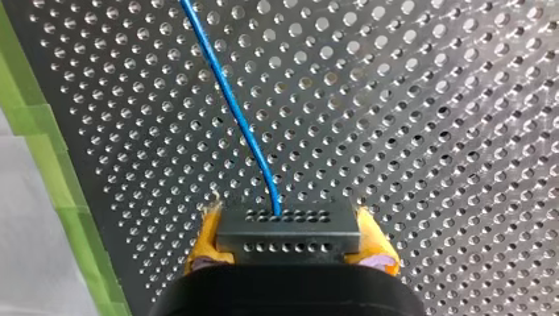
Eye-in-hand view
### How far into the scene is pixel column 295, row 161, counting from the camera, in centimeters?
34.3

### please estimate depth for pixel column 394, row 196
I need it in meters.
0.342

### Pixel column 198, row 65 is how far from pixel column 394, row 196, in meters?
0.198

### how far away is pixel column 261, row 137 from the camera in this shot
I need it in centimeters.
33.8

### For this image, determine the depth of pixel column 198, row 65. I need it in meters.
0.320

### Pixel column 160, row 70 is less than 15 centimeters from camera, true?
No.

